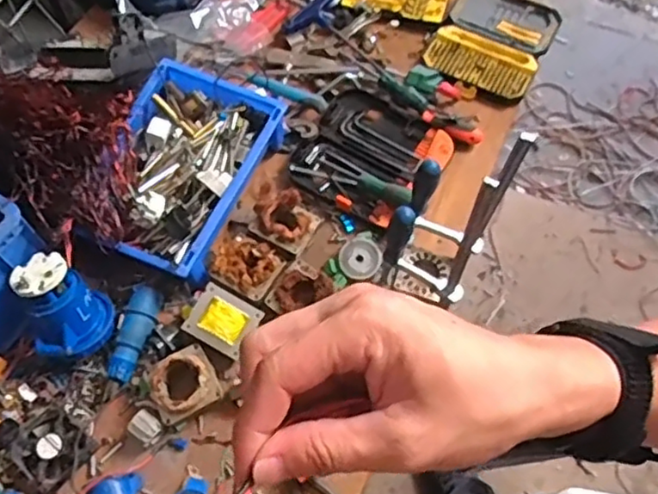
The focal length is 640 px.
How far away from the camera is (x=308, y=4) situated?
1.163 metres

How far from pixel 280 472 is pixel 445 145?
33.41 inches

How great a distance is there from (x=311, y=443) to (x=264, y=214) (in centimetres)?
71.6

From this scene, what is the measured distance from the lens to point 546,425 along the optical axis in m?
0.252

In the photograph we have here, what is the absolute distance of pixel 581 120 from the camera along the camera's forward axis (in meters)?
2.072

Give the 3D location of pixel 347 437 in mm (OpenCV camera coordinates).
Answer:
(7, 69, 232)

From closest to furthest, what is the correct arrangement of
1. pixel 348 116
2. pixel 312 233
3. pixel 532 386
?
1. pixel 532 386
2. pixel 312 233
3. pixel 348 116

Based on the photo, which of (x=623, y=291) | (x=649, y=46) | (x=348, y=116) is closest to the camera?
(x=348, y=116)

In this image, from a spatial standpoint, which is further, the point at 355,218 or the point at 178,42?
the point at 178,42

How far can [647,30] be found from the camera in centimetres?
232.2

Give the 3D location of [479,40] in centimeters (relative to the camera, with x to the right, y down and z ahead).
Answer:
(27.0, -37.1, 114.1)

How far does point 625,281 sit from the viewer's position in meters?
1.729

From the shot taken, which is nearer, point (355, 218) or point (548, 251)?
point (355, 218)

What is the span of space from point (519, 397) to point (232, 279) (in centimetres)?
67.0

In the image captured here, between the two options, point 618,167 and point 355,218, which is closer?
point 355,218

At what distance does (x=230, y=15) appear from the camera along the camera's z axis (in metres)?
1.129

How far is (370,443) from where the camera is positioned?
0.753ft

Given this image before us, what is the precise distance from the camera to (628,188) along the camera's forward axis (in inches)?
76.23

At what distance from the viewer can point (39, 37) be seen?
160.2cm

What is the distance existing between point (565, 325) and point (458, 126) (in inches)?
30.59

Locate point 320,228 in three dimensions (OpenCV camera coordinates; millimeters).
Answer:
(-13, -28, 980)

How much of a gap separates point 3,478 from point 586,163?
5.823 ft

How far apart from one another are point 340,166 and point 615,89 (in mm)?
1520
